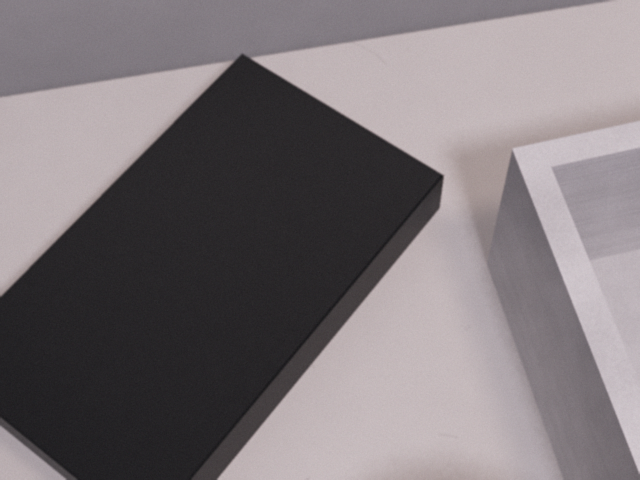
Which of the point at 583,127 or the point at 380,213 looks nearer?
the point at 380,213

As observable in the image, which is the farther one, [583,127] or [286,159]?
[583,127]

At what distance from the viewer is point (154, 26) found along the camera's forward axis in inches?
21.63

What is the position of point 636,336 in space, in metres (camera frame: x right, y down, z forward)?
(0.110, 0.034, 0.386)

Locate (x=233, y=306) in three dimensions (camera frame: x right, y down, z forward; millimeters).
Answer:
(-29, 22, 372)

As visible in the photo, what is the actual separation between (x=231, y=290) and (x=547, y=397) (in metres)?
0.11

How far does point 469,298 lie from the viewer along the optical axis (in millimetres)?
398

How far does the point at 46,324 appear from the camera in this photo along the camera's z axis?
37.0cm

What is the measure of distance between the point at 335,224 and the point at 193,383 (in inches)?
2.94

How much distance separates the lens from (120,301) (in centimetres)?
37.4

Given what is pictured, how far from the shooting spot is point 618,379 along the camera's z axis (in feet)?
0.99

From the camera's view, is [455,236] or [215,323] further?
[455,236]

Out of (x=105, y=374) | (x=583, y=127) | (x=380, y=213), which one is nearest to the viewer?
(x=105, y=374)

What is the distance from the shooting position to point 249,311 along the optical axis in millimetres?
371

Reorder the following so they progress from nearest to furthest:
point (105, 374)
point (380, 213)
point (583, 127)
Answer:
point (105, 374) < point (380, 213) < point (583, 127)

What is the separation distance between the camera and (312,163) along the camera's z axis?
0.40 m

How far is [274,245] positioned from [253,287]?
0.057 feet

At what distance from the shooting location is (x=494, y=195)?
41.9 centimetres

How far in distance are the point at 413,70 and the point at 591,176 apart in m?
0.12

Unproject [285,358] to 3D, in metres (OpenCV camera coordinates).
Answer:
(-0.011, 0.039, 0.362)

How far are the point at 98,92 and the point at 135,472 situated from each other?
17.0 centimetres

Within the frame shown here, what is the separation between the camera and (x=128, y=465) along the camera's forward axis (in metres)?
0.35
